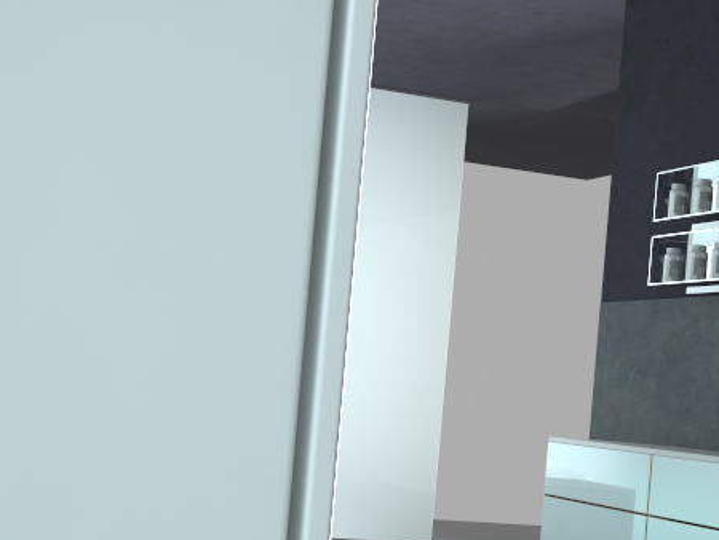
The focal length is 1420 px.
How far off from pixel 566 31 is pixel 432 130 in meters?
2.51

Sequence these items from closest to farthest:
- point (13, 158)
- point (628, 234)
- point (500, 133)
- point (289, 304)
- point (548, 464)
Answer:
point (13, 158)
point (289, 304)
point (548, 464)
point (628, 234)
point (500, 133)

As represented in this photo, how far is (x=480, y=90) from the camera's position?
1178 centimetres

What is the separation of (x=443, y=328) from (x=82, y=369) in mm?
11431

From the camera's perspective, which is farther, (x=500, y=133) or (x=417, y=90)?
(x=500, y=133)

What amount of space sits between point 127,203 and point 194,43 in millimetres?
87

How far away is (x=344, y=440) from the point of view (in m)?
11.7

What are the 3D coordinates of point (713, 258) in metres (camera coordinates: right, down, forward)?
(1.69, -0.05, 6.88)

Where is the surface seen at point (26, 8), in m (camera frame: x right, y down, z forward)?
(-0.16, -0.12, 0.68)

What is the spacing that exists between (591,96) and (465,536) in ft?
14.0

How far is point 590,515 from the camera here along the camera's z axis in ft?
21.8

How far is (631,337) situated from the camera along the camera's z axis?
25.7 feet

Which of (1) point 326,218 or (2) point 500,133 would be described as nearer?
(1) point 326,218

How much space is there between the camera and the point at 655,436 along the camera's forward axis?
7.51 m

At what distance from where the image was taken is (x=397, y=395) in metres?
11.9

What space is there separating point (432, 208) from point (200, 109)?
11.4 metres

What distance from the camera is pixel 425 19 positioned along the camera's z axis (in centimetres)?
977

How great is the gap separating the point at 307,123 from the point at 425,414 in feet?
37.2

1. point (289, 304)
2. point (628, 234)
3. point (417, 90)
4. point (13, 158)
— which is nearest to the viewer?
point (13, 158)

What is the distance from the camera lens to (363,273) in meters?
11.8

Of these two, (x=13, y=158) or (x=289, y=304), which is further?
(x=289, y=304)

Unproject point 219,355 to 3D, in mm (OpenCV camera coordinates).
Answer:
(-70, 43, 705)

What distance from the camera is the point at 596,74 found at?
35.9ft
